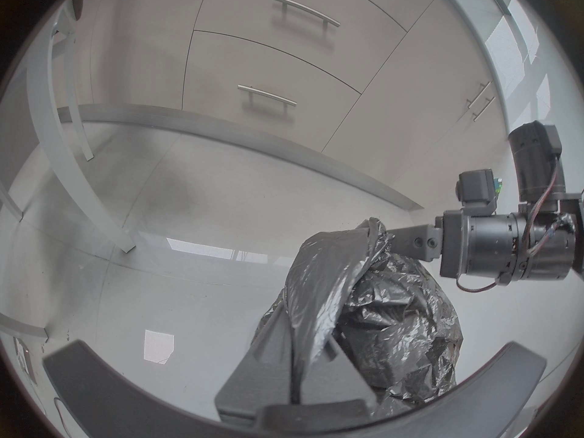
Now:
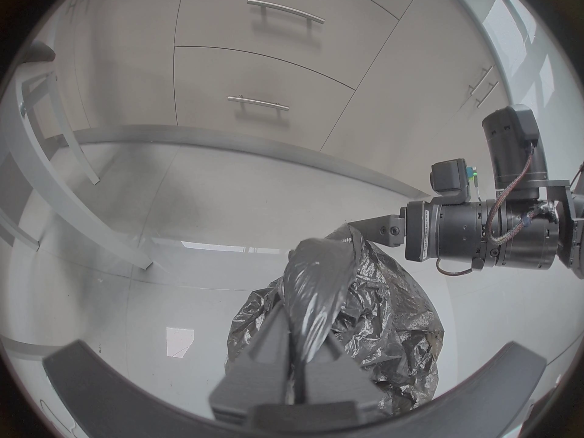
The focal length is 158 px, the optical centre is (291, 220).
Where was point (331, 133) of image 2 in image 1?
[334, 135]
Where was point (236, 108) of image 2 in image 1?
[244, 99]
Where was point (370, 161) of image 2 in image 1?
[369, 167]
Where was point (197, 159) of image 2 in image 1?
[196, 148]
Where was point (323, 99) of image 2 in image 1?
[330, 100]
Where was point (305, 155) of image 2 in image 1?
[305, 156]
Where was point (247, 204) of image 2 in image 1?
[244, 196]
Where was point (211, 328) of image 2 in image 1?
[194, 326]
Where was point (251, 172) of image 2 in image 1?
[250, 167]
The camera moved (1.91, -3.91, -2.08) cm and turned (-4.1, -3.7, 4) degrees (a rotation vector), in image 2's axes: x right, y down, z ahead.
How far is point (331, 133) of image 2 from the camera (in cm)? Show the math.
Match in image 1: (334, 135)
Lens distortion: too large to triangulate
Depth ≈ 43.8 cm
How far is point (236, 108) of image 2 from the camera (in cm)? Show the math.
Match in image 1: (244, 99)
Lens distortion: too large to triangulate
Depth ≈ 34.9 cm
